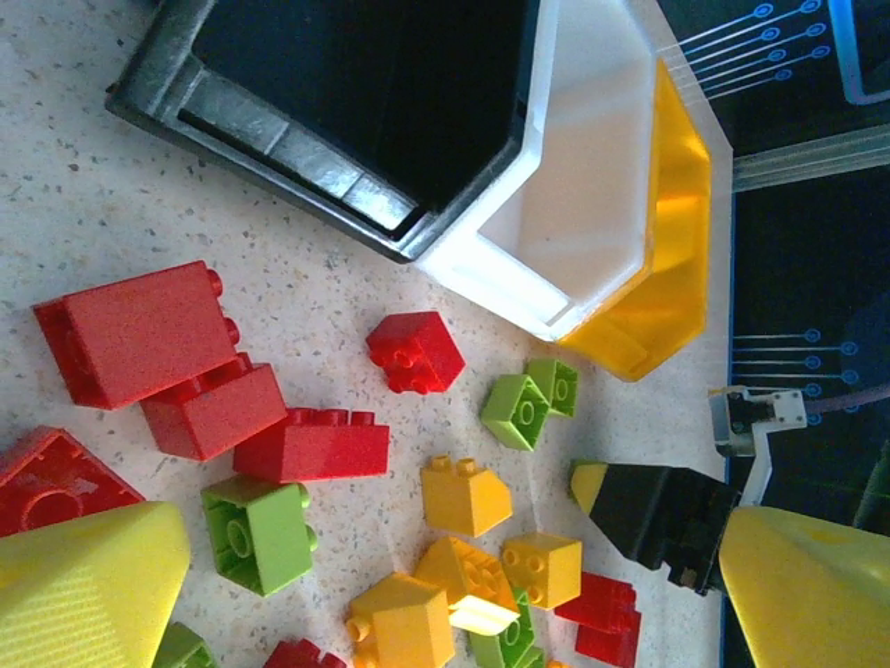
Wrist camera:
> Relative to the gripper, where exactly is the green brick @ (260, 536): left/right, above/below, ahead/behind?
The fingertips will meet the green brick @ (260, 536) after a gripper-frame move of 6.0 centimeters to the left, 6.1 centimeters down and 5.4 centimeters forward.
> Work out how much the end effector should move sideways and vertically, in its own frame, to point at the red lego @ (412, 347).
The alignment correction needed for the red lego @ (412, 347) in the end effector's frame is 1.8 centimeters to the left and 3.7 centimeters down.
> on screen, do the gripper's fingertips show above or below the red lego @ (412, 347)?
The gripper's fingertips appear below the red lego @ (412, 347) in the shot.
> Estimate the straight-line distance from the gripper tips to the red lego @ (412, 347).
The gap between the jaw tips and the red lego @ (412, 347) is about 14.0 centimeters.
